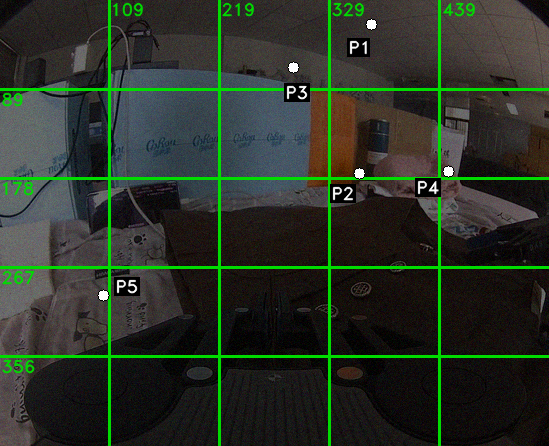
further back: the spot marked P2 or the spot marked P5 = spot marked P2
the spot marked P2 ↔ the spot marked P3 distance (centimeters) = 436
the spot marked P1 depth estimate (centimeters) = 249
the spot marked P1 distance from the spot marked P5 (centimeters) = 407
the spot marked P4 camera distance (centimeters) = 50
